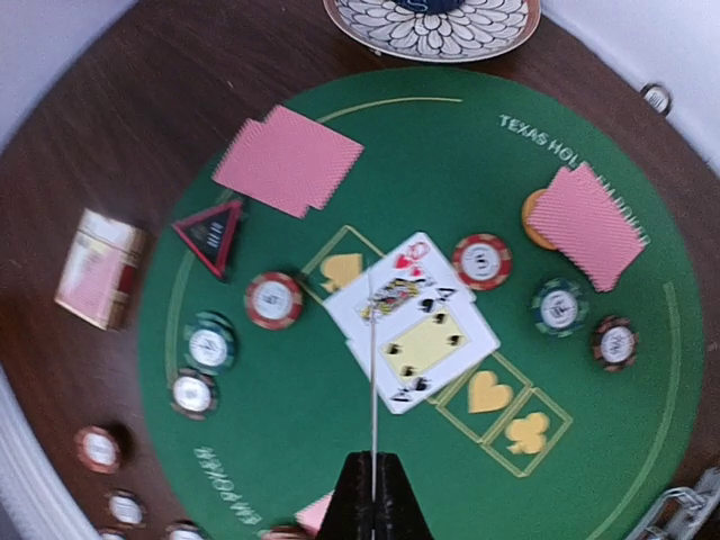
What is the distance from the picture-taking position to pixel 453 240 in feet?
0.90

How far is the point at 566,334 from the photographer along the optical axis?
241 millimetres

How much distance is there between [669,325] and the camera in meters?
0.25

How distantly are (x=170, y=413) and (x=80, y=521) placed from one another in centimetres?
18.6

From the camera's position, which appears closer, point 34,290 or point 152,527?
point 152,527

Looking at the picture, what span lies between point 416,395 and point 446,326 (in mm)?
52

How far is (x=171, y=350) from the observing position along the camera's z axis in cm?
27.0

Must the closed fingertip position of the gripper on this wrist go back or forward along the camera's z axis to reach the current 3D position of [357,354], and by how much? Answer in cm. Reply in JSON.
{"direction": "forward", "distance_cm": 16.9}

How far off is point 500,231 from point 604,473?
0.695 feet

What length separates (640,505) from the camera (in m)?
0.22

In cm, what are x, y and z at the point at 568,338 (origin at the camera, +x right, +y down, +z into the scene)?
(15.1, 5.2, 25.3)

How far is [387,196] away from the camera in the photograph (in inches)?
11.14

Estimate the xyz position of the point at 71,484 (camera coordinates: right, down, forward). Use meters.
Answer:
(-0.287, 0.211, 0.252)

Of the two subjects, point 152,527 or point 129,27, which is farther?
point 129,27

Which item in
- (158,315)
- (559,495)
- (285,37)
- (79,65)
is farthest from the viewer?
(79,65)

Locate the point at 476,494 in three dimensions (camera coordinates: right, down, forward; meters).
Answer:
(0.080, 0.164, 0.235)

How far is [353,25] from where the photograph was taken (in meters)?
0.30

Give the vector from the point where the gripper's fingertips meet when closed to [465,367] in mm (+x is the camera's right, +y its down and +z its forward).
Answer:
(68, 15, 162)

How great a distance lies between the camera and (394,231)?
0.28 meters

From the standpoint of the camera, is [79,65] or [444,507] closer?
[444,507]

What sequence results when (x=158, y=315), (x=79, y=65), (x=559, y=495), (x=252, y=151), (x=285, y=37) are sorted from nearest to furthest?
(x=559, y=495) → (x=158, y=315) → (x=252, y=151) → (x=285, y=37) → (x=79, y=65)

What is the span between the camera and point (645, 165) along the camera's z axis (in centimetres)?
27.7

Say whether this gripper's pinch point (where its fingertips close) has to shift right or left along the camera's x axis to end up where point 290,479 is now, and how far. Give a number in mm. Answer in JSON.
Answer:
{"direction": "left", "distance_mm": 56}

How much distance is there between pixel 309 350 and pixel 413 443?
9.9 cm

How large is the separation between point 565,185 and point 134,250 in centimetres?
35.9

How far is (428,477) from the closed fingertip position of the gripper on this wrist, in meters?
0.18

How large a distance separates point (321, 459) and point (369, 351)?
8.7cm
